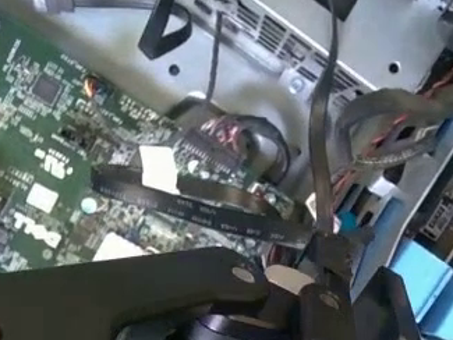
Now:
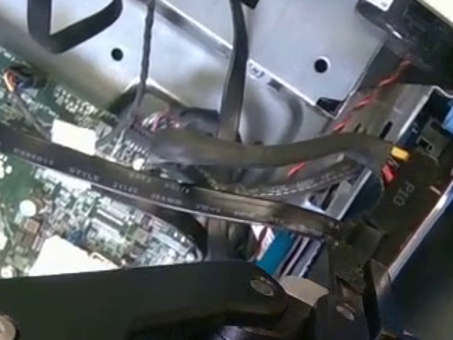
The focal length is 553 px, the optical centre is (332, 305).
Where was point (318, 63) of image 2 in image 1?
[392, 66]
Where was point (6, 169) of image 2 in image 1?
[67, 170]
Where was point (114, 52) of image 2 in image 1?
[172, 68]
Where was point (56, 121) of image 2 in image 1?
[119, 127]
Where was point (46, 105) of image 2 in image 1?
[111, 111]
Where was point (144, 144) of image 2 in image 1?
[201, 146]
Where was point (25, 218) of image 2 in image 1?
[82, 216]
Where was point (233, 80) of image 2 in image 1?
[326, 77]
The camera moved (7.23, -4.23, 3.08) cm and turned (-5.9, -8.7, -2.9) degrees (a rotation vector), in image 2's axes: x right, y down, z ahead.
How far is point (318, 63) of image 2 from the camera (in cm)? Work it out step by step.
In image 1: (392, 66)
Lens distortion: small
With the camera's turn undone = (392, 66) rotated by (5.9, 8.7, 2.9) degrees = (499, -8)
Disparity in x = 499 - 318 = 181 px
Pixels from centre = 499 - 332 = 167 px
Depth = (focal length * move right - pixels from centre * move ahead) / disparity = (553 * 7.23 - 167 * 3.08) / 181 = (3998.19 - 514.36) / 181 = 3483.83 / 181 = 19.2 cm
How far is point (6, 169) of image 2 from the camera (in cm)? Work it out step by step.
In image 1: (67, 170)
Lens distortion: small
With the camera's turn undone = (67, 170) rotated by (5.9, 8.7, 2.9) degrees = (166, 107)
Disparity in x = 166 - 6 = 160 px
Pixels from centre = 166 - 332 = -166 px
Depth = (focal length * move right - pixels from centre * move ahead) / disparity = (553 * 7.23 - (-166) * 3.08) / 160 = (3998.19 - (-511.28)) / 160 = 4509.47 / 160 = 28.2 cm
